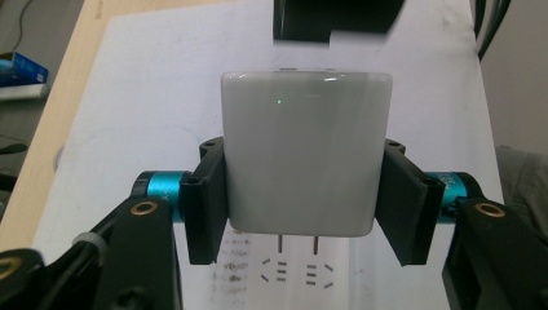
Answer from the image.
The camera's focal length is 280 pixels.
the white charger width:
5.0 cm.
